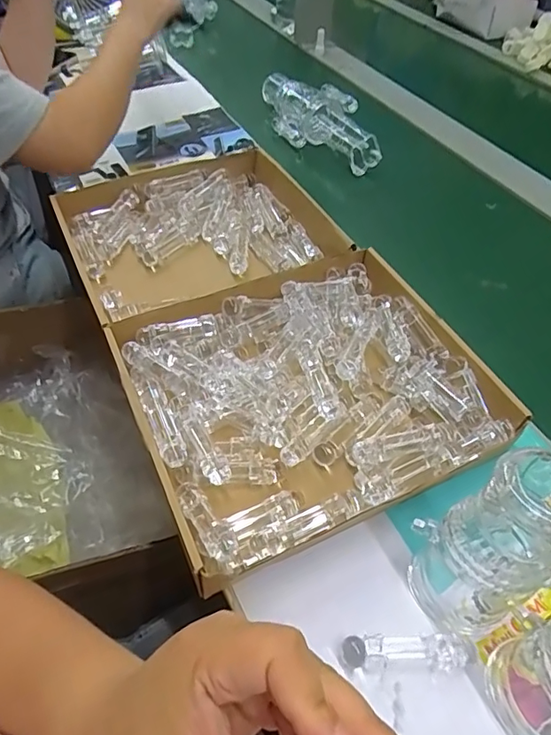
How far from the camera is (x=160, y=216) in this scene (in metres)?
0.686

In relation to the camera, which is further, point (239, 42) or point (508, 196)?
point (239, 42)

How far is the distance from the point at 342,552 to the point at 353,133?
26.69 inches

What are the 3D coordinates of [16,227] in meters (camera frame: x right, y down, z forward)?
(-0.440, -0.238, 0.873)

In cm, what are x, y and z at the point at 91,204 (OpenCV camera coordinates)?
(-24.7, -22.0, 69.1)

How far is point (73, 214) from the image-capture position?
686 millimetres

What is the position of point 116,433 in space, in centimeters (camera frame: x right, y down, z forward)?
(-23.3, 9.7, 75.2)

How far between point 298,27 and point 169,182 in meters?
0.836

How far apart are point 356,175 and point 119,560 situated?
674 mm

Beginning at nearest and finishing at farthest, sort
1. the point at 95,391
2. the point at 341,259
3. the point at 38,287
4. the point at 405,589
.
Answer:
the point at 405,589 < the point at 341,259 < the point at 95,391 < the point at 38,287

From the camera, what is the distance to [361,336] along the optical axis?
1.820 ft

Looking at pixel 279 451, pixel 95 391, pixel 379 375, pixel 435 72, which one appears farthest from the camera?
pixel 435 72

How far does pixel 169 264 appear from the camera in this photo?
0.666 m

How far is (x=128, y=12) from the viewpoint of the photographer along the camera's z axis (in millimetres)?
748

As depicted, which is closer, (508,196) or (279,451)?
(279,451)

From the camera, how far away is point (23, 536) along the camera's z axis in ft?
1.916

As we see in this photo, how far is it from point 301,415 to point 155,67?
91.1 cm

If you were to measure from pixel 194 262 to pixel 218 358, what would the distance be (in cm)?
21.7

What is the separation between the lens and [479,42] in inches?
49.26

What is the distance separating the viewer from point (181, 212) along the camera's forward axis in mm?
694

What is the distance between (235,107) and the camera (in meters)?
1.459

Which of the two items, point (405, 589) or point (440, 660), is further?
point (405, 589)

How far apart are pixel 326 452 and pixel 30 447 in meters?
0.385
